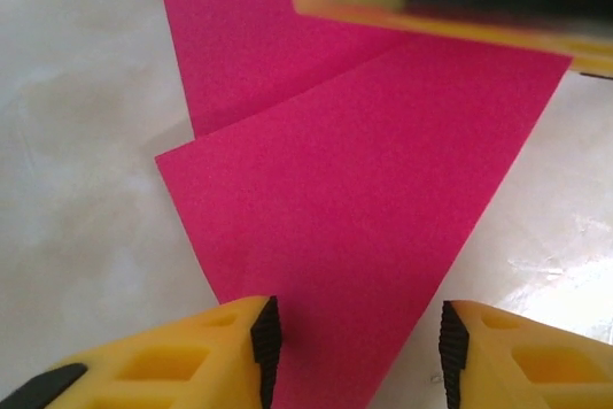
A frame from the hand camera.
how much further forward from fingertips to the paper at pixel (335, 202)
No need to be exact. 2 centimetres
